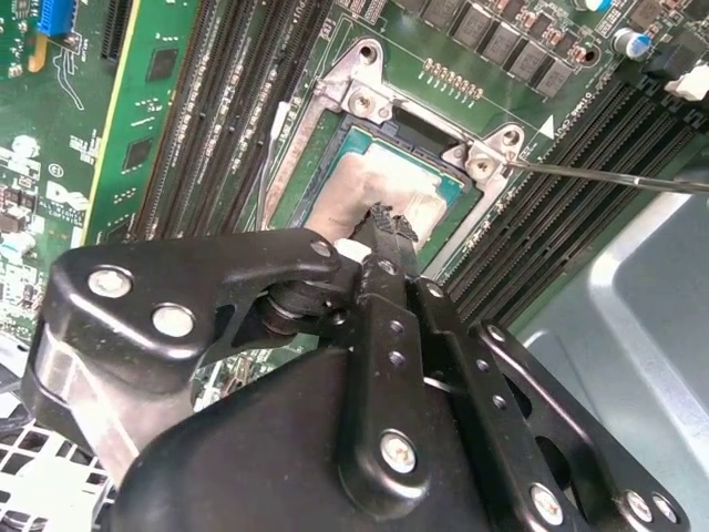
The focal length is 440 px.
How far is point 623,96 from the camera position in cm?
14.1

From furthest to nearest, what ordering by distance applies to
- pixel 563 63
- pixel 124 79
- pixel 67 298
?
pixel 563 63 > pixel 124 79 > pixel 67 298

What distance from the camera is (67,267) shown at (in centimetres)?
6.7

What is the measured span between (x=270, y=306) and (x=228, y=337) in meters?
0.014

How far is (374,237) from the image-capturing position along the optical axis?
0.456ft

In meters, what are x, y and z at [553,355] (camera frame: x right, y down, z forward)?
(0.083, 0.038, 0.181)

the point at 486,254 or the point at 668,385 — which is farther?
the point at 486,254

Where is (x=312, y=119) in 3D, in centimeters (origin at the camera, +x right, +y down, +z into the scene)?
(-1.3, -4.8, 14.7)

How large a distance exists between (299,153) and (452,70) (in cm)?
5.7

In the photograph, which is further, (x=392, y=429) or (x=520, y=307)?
(x=520, y=307)

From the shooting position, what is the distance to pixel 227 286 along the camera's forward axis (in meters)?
0.084

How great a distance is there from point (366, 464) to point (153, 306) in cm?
4.0

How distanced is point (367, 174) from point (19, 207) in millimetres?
135

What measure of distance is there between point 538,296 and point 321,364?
0.457 feet

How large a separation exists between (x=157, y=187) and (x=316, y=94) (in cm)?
6.7

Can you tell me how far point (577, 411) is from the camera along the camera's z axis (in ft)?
0.339

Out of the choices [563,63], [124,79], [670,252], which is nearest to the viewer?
[124,79]

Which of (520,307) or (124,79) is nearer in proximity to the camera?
(124,79)

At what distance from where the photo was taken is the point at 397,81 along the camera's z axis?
0.459ft

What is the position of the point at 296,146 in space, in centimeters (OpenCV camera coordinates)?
(-1.9, -4.1, 15.2)

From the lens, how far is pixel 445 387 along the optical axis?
0.093 m

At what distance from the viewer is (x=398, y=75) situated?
0.139 meters

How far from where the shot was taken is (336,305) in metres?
0.109
